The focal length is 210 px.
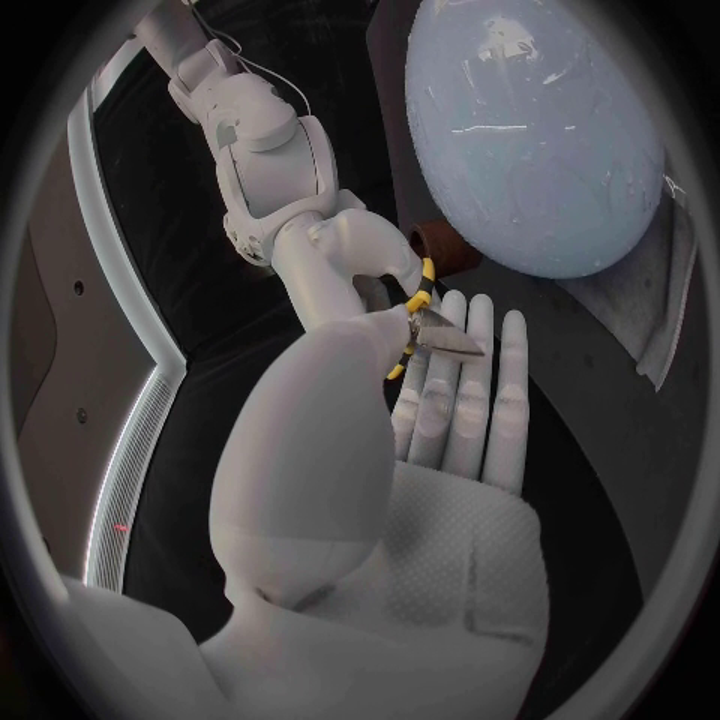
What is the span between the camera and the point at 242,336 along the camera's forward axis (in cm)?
119.2

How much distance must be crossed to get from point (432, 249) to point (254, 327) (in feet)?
4.027

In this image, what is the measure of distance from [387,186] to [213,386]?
1359mm

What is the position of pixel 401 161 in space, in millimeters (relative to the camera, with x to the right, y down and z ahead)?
(122, -507, 520)

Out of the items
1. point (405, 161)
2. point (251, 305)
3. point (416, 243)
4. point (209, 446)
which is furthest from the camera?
point (251, 305)

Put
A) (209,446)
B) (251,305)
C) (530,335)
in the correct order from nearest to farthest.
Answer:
(530,335) → (209,446) → (251,305)

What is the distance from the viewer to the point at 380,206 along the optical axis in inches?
39.62

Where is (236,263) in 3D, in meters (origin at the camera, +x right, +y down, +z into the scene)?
(-0.740, -0.460, 1.005)

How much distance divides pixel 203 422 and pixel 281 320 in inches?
25.86

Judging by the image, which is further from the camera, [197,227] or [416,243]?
[197,227]

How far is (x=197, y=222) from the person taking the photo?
818 mm

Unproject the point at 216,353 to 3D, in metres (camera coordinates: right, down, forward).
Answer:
(-1.029, -0.045, 1.218)

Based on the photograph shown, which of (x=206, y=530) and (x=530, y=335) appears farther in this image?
(x=206, y=530)

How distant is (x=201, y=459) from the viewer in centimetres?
72.6

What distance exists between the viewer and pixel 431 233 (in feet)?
0.915

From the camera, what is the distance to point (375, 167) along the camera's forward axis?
0.884 meters

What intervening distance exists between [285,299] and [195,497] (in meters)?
0.995

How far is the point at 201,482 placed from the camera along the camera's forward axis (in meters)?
0.652

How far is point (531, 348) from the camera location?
0.236 m

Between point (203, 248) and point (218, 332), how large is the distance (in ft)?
1.586

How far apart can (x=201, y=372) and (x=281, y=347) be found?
71.2 centimetres

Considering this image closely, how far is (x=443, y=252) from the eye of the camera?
0.911 ft

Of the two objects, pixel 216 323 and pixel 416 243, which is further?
pixel 216 323
